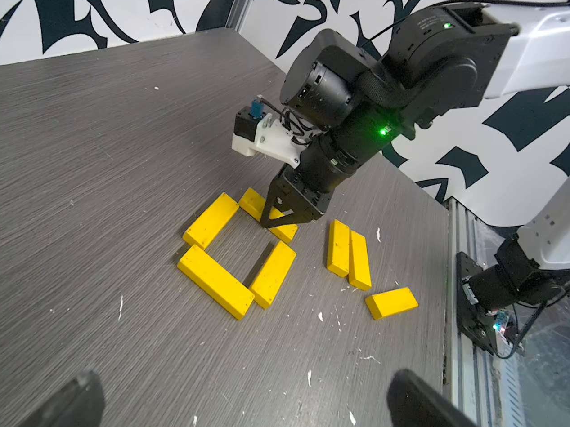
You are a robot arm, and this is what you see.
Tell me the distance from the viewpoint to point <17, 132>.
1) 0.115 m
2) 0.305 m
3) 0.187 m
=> 2
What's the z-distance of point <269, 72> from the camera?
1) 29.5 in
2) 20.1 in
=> 1
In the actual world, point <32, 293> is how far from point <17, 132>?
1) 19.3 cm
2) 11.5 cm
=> 1
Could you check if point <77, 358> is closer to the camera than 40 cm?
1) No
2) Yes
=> 2
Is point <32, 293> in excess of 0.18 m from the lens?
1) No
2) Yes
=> 2
